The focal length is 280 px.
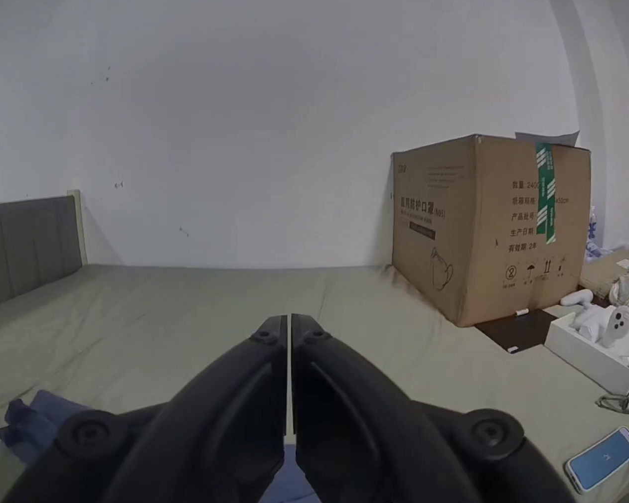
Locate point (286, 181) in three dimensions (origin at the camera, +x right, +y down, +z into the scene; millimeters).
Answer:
(-117, -296, 1160)

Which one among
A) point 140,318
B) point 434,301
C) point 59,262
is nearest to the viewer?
point 140,318

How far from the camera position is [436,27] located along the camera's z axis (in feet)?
3.37

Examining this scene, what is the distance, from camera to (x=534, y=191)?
2.026ft

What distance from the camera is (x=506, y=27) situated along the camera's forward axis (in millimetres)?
1037

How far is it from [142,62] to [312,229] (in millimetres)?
1138

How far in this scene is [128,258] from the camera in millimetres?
1176

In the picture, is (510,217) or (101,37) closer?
(510,217)

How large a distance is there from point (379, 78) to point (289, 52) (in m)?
0.42

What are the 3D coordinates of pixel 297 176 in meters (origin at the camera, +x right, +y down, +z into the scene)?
(-0.069, -0.317, 1.159)

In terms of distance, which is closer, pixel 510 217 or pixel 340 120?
pixel 510 217

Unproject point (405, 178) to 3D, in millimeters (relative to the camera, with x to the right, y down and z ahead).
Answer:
(364, -277, 1058)

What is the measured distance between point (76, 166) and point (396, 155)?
1561 mm

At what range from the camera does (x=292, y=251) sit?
4.063 ft

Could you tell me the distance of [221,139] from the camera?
42.79 inches

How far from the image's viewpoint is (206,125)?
3.492 ft

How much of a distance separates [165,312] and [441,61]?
61.70 inches

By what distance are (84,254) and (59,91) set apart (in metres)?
0.91

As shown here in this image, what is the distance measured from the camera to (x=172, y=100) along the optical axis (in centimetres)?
101.5

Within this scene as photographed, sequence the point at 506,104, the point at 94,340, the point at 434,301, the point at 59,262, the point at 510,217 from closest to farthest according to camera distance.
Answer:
the point at 94,340
the point at 510,217
the point at 434,301
the point at 59,262
the point at 506,104

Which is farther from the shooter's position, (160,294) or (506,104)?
(506,104)

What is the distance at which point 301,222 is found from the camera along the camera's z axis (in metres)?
1.21

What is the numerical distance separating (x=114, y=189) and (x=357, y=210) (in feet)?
3.74
